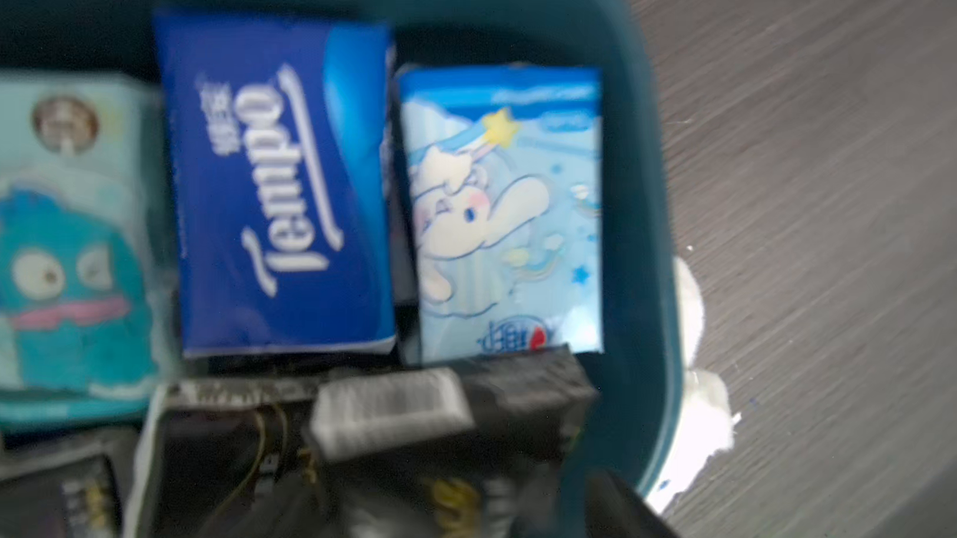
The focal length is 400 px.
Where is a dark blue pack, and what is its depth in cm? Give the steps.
Position in the image: (274, 87)
Edge pixels: (174, 184), (382, 178)
Span in the image = sqrt((382 - 174)**2 + (184 - 178)**2) = 208 px
True span ~ 4.5 cm
Depth = focal length * true span / span in the image = 400 * 4.5 / 208 = 8.7 cm
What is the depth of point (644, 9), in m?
0.165
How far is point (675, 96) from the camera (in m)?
0.172
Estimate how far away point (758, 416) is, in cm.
20.1
